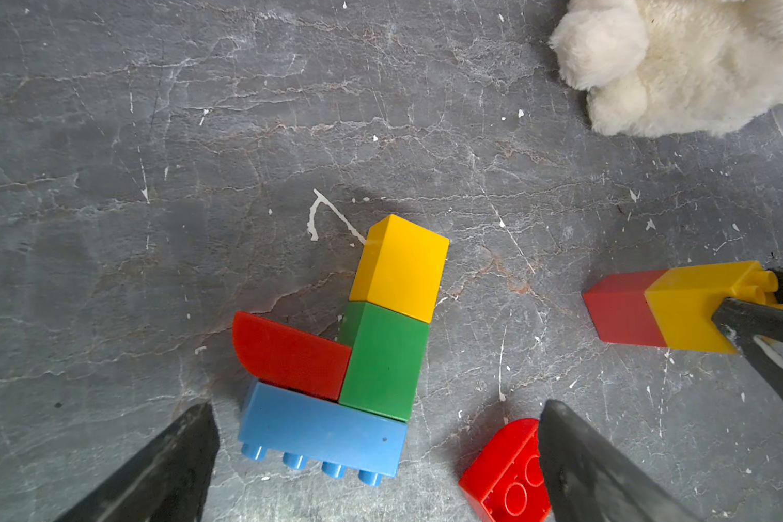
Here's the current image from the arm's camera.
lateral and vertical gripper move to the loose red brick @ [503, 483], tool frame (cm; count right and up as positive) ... (+6.1, -8.8)
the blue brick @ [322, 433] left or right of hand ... left
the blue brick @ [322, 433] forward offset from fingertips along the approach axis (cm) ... 2.3
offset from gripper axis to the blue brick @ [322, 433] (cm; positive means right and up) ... (-2.1, -3.6)
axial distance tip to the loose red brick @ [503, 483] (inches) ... 1.4
